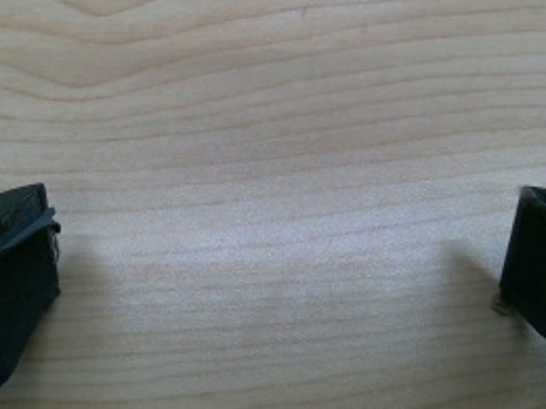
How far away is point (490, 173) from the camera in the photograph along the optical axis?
112 mm

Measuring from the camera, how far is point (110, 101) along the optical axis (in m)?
0.112

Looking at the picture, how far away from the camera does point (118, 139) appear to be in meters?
0.108

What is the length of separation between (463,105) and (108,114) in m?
0.090

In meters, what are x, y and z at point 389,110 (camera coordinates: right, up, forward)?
(0.029, 0.024, 0.117)

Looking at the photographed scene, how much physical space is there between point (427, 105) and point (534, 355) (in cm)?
6.1

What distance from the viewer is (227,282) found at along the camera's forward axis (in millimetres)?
97

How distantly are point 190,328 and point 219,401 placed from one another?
0.050 feet

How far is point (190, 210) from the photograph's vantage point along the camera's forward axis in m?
0.103

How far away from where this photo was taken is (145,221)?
0.101 meters

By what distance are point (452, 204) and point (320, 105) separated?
1.54 inches

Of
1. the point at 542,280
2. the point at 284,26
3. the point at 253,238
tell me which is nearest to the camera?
the point at 542,280

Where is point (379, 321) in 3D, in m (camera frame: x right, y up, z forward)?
(0.021, -0.024, 0.097)

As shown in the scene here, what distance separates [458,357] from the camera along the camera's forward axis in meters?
0.095

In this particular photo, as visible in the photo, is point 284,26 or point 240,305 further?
point 284,26

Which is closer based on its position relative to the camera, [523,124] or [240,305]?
[240,305]

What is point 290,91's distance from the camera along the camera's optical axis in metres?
0.117

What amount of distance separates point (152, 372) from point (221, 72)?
75 millimetres

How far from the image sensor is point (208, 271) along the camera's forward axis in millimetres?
98

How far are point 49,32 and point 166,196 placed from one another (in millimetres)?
61

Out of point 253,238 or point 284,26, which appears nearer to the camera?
point 253,238

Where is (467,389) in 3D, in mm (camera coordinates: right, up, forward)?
(38, -36, 93)

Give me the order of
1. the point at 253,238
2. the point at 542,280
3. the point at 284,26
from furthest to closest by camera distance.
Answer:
the point at 284,26 → the point at 253,238 → the point at 542,280
